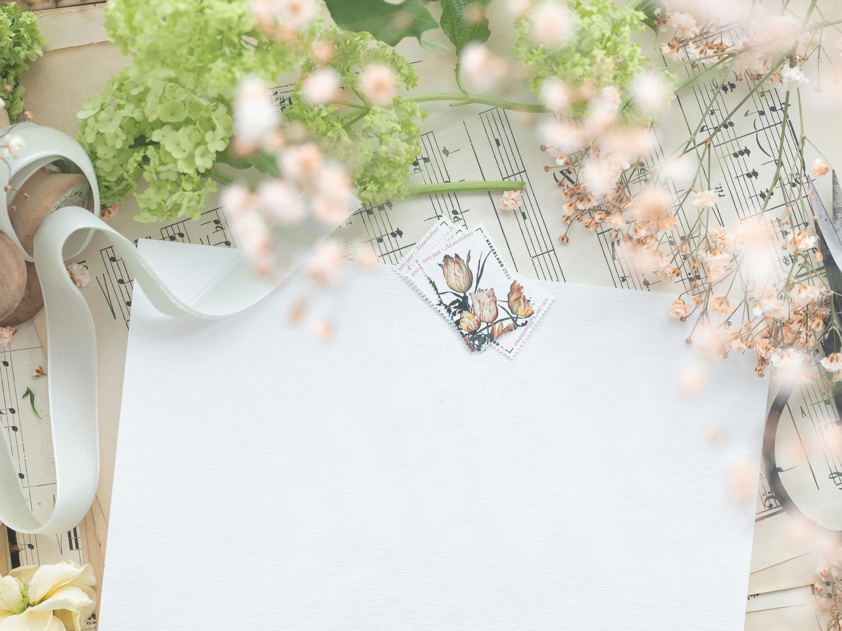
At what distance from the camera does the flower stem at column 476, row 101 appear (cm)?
Approximately 30.0 centimetres.

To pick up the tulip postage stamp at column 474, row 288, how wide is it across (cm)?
It's about 2.4 centimetres across.

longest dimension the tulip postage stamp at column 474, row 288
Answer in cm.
Roughly 4.2 centimetres.

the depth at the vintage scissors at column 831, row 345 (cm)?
Depth: 30.4 centimetres.

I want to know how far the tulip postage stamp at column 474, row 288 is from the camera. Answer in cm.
Around 30.7 centimetres.

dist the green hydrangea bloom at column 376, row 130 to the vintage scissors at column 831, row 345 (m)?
~0.141 metres

